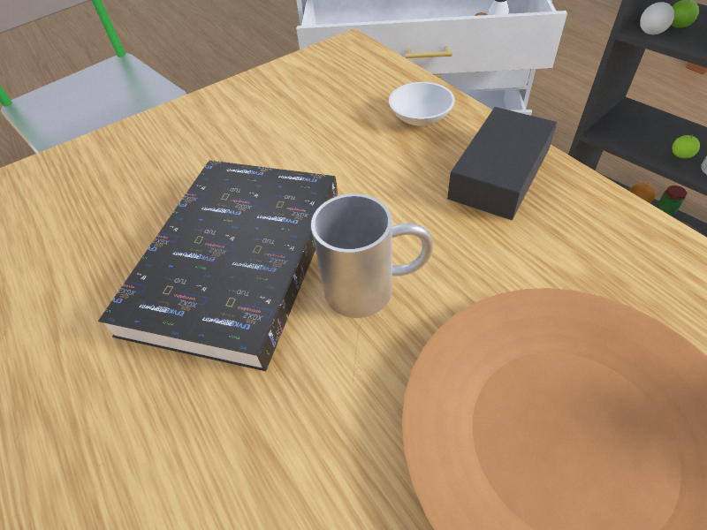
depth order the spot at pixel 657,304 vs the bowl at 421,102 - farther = bowl at 421,102
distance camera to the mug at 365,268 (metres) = 0.382
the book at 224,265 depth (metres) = 0.450
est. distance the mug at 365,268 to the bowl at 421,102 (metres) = 0.345
